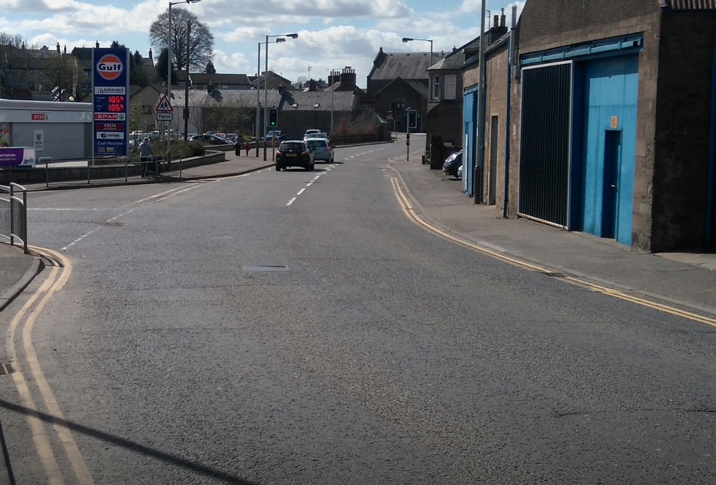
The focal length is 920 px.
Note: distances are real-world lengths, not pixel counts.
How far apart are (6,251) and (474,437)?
12.1m

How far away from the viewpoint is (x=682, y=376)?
26.3ft

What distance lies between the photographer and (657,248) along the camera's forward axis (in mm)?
16813

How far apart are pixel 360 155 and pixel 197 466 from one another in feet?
231

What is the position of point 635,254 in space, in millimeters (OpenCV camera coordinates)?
(5084, 232, 16720)

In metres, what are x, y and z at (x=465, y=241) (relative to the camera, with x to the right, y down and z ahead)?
(2.32, -0.03, 19.94)

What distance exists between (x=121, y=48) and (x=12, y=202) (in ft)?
77.4

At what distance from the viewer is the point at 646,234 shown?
1695 cm

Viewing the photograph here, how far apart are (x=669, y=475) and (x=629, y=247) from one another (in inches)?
504

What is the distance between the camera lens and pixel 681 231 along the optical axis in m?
16.7

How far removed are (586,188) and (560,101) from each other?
2496mm

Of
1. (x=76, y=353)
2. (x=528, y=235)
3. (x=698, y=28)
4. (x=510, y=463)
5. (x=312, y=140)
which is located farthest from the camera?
(x=312, y=140)

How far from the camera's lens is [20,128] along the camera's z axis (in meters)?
51.0

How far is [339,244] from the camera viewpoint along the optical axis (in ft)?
60.4

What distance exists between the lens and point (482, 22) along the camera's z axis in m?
30.6

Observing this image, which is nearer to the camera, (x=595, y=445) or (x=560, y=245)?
(x=595, y=445)

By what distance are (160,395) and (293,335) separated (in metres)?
2.44

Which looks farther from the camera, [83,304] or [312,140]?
[312,140]

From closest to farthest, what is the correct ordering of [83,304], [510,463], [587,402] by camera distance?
[510,463] → [587,402] → [83,304]

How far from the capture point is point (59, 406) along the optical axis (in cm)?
731

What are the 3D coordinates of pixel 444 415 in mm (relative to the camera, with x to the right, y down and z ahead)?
(644, 1270, 6876)

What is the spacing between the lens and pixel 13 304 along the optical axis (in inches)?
467

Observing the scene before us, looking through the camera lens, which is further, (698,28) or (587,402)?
(698,28)
